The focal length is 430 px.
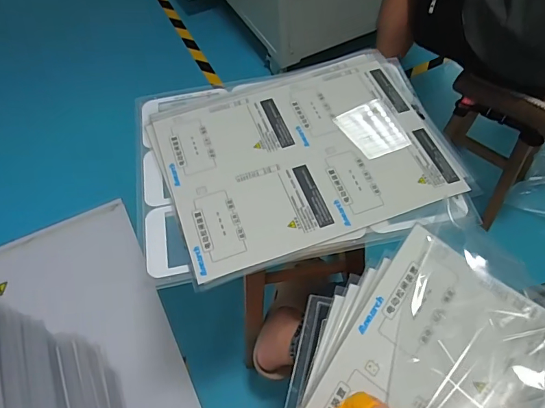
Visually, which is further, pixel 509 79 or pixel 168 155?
pixel 509 79

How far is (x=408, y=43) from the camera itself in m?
1.105

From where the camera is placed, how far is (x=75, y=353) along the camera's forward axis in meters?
0.876

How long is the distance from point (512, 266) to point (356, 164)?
1006 millimetres

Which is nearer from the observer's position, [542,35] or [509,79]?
[542,35]

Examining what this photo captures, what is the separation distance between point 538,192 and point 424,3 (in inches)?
26.88

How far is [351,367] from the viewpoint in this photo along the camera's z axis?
387 mm

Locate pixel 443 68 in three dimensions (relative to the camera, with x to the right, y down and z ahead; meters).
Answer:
(0.621, -0.493, 1.536)

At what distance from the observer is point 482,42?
0.749 metres

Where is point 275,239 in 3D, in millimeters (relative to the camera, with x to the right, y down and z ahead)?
(4, 43, 528)

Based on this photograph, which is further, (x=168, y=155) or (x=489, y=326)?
(x=168, y=155)

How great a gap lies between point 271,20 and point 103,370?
1.106 m

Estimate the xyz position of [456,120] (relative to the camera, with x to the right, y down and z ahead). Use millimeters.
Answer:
(450, -204, 1028)

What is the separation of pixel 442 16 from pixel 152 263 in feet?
2.386

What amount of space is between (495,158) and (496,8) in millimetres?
438

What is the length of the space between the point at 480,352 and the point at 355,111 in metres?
0.373

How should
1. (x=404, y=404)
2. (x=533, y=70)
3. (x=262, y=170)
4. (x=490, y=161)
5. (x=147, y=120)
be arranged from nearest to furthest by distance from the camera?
(x=404, y=404)
(x=262, y=170)
(x=147, y=120)
(x=533, y=70)
(x=490, y=161)

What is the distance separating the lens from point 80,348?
35.37 inches

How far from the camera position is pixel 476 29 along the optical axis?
74.3 centimetres

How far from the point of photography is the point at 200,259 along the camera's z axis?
52.0 centimetres

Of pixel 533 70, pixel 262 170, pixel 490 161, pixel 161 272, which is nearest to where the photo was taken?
pixel 161 272

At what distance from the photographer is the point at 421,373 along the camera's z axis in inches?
15.59

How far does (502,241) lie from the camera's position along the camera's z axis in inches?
51.92
